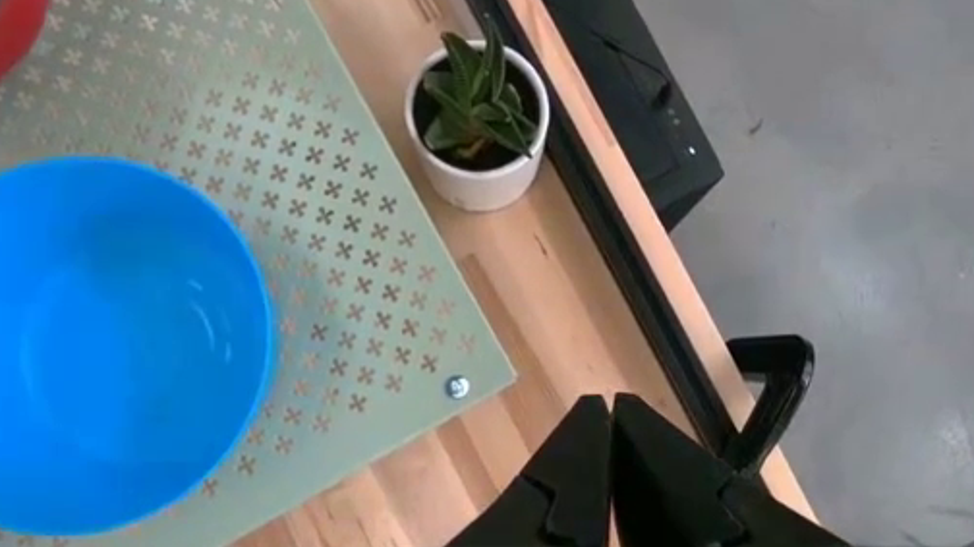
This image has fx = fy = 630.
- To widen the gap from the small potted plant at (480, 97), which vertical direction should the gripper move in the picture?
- Down.
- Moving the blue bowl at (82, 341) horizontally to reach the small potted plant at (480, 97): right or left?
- Right.
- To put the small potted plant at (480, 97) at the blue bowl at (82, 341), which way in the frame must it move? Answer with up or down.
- Down.
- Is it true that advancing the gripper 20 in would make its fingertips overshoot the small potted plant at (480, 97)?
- Yes.
